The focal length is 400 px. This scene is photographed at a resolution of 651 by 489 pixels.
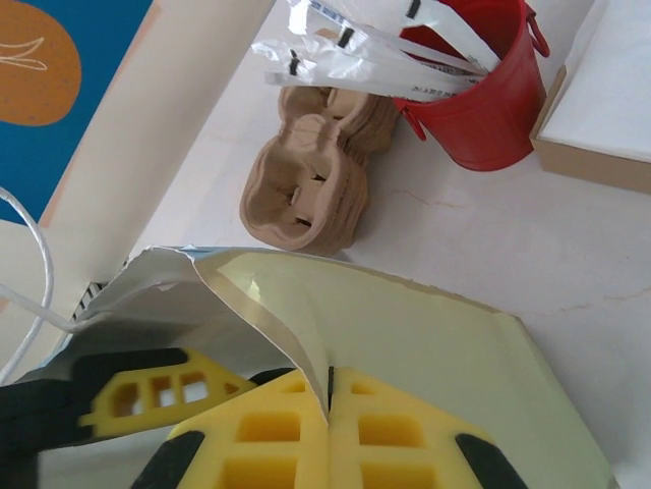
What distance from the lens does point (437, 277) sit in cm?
35.2

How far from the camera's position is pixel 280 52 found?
23.3 cm

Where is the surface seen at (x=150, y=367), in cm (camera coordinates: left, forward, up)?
(6.2, 14.1, -4.4)

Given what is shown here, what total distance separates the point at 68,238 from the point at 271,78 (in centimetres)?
60.9

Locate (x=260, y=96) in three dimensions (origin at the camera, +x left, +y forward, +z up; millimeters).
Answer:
(93, 590, 219)

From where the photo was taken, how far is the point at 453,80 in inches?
9.91

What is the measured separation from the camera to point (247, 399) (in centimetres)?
7.5

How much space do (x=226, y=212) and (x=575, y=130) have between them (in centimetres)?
42.7

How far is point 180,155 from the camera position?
0.746 metres

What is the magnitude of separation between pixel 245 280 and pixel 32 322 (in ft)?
2.680

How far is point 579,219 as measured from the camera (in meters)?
0.298

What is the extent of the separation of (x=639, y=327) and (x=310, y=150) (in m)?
0.279

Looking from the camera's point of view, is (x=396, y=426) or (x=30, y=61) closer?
(x=396, y=426)

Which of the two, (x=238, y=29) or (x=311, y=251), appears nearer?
(x=311, y=251)

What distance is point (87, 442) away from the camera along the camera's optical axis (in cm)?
12.3

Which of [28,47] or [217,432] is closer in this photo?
[217,432]

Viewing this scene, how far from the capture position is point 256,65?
2.030 ft
